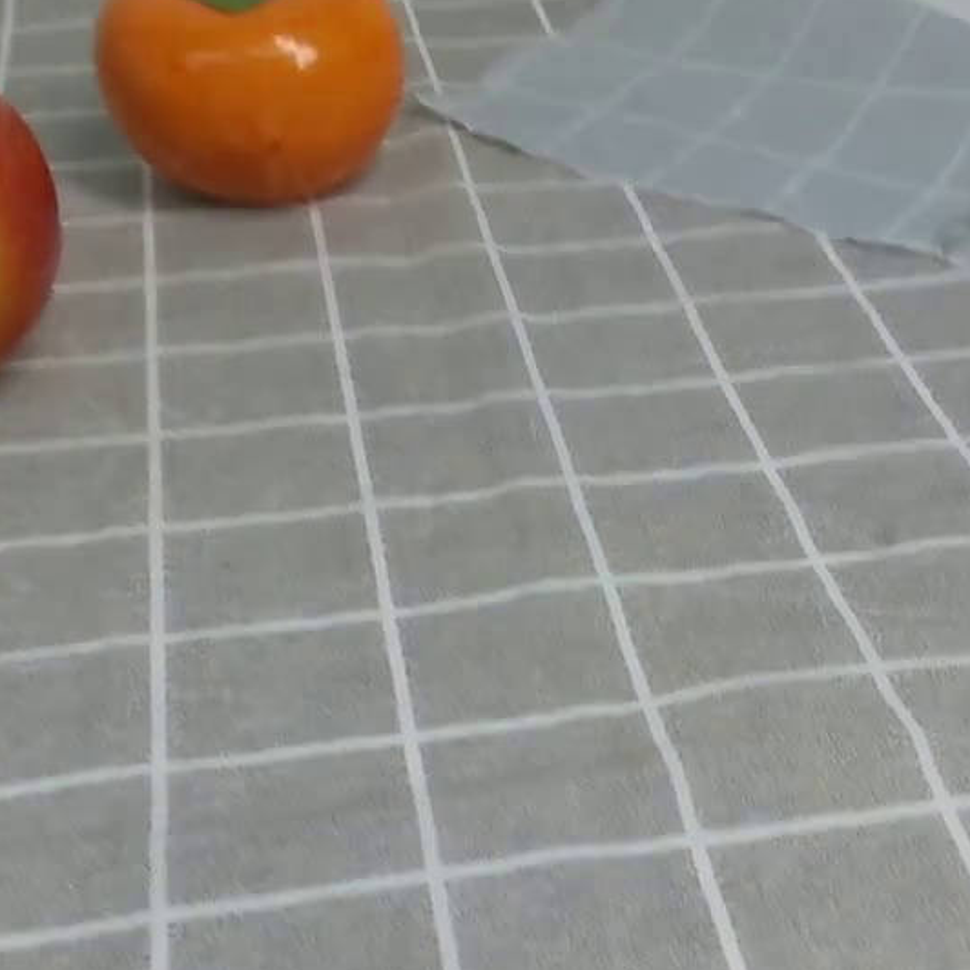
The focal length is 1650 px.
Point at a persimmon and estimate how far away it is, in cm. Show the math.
Location: (248, 73)
Edges: (103, 97), (402, 97)
Apparent span = 402 - 103 = 299 px
True span ≈ 8.4 cm
Distance from the camera = focal length * true span / apparent span = 1650 * 8.4 / 299 = 46.4 cm
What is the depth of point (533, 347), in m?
0.434
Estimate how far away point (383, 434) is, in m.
0.403
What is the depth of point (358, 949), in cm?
28.2
